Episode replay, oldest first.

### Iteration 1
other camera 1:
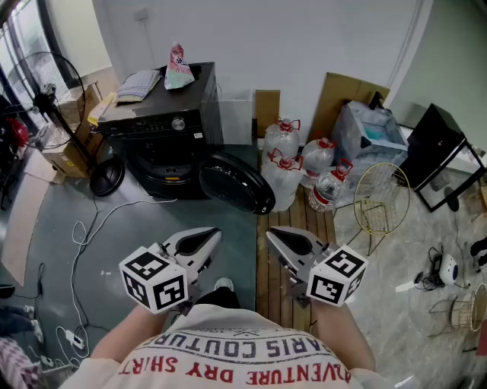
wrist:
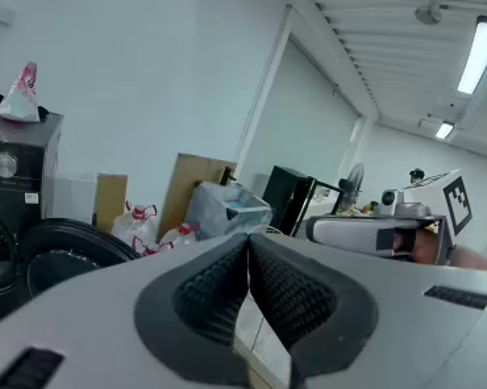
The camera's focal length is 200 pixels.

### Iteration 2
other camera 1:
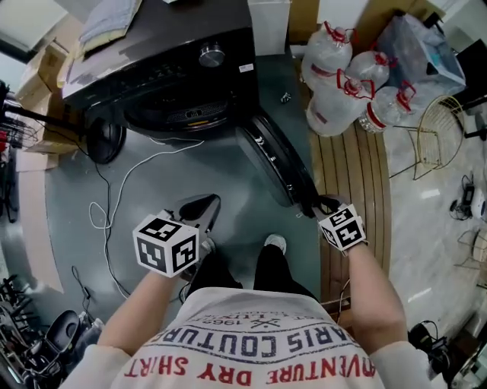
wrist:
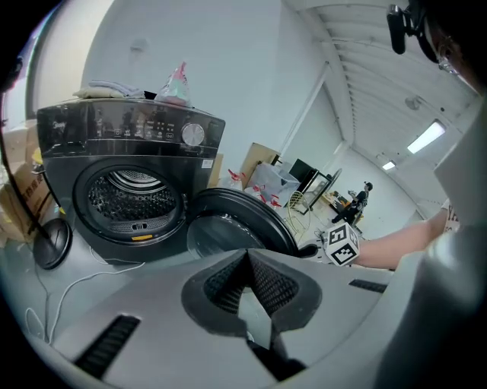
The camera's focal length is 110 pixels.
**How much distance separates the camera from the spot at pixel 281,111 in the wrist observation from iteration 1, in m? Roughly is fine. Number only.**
2.2

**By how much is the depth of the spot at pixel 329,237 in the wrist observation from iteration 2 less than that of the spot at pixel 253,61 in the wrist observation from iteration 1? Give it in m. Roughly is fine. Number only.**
1.2

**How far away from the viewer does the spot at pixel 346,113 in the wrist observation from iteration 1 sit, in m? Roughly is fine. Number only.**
3.6

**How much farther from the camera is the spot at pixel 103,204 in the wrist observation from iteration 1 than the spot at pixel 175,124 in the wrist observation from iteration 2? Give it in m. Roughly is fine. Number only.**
1.0

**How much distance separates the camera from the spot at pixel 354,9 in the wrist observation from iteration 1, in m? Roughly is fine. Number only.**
1.3

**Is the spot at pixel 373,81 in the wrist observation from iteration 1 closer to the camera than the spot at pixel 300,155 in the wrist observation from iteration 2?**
no

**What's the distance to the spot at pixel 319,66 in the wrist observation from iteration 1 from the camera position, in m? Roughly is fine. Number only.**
2.3

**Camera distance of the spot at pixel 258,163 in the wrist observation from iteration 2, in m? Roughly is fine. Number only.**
1.6

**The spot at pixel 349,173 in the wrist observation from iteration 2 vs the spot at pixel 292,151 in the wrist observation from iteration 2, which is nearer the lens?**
spot at pixel 292,151 in the wrist observation from iteration 2

